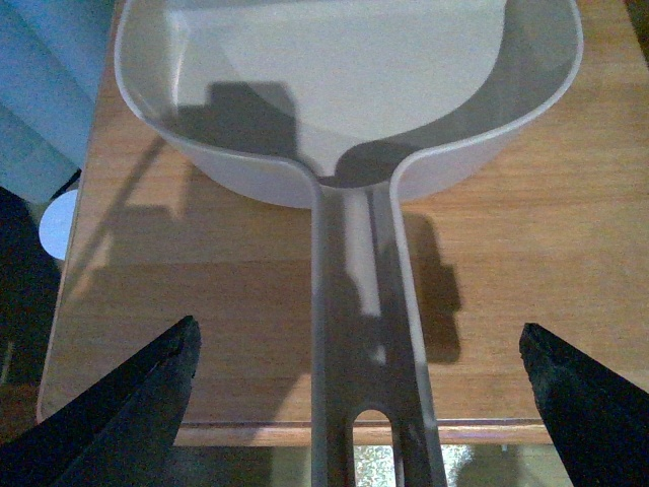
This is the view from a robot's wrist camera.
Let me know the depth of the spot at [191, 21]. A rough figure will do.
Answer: 248 millimetres
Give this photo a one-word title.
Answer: Dustpan
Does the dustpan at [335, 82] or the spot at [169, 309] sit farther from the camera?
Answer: the dustpan at [335, 82]
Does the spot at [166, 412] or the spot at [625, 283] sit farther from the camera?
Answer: the spot at [625, 283]
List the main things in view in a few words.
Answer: Pale dustpan, wooden surface, dark gripper fingers, blue item
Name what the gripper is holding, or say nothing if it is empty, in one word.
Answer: nothing
